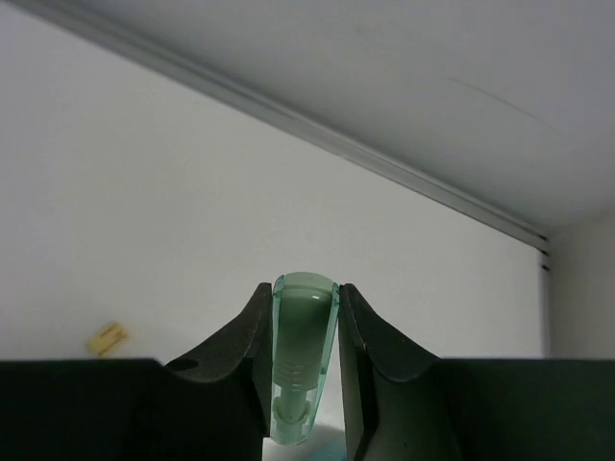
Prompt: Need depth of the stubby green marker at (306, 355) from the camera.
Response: approx. 145 millimeters

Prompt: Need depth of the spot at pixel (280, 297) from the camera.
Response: approx. 138 millimeters

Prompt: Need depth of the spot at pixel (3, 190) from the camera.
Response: approx. 377 millimeters

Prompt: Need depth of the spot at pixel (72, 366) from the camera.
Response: approx. 33 millimeters

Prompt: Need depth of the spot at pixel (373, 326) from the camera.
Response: approx. 96 millimeters

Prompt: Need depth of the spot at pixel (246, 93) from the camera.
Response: approx. 553 millimeters

